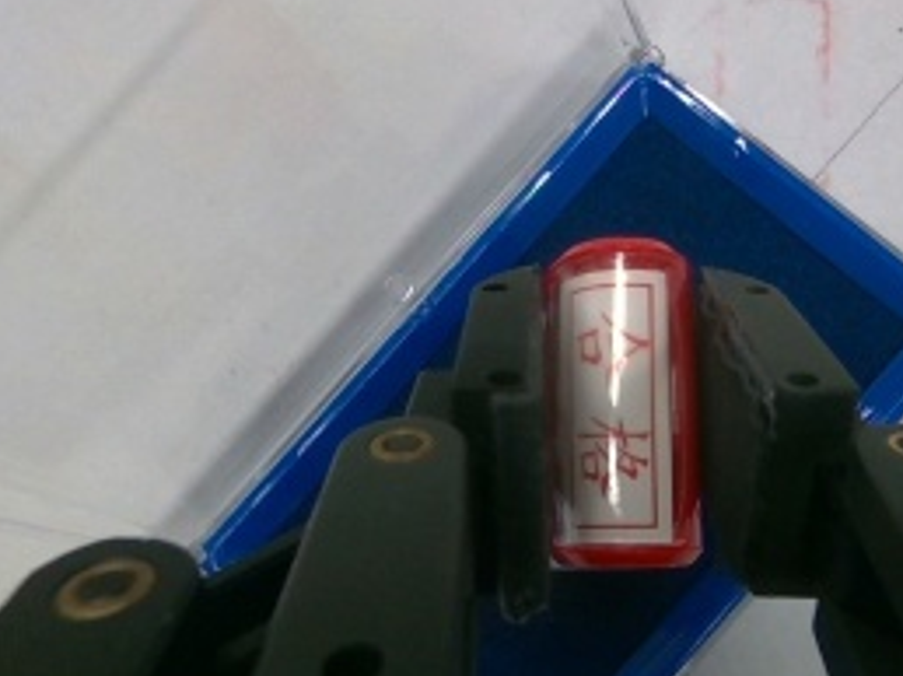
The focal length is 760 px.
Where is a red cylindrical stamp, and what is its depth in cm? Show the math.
Pixel: (621, 292)
Edges: (617, 239), (627, 564)
Size in the image = sqrt((627 - 617)^2 + (564 - 239)^2) = 325 px
Physical size: about 4.2 cm
Depth = focal length * physical size / size in the image = 760 * 4.2 / 325 = 9.8 cm
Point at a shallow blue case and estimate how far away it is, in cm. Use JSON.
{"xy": [656, 169], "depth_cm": 14.8}
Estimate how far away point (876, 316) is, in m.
0.14
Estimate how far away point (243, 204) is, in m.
0.17
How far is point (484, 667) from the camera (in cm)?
14.1
